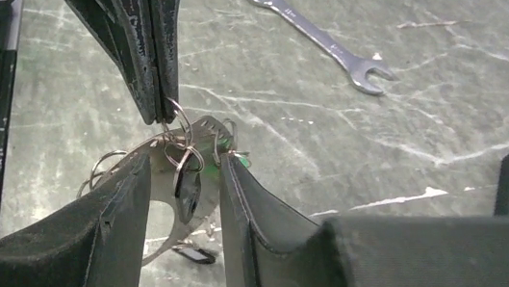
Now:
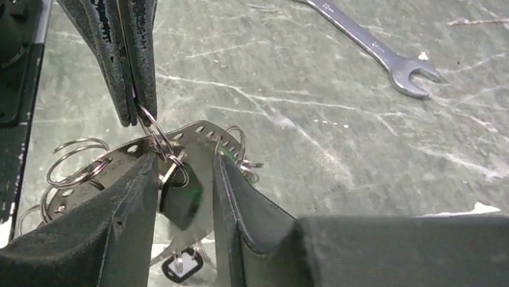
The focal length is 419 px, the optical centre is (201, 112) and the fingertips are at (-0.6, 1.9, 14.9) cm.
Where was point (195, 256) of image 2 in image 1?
[180, 249]
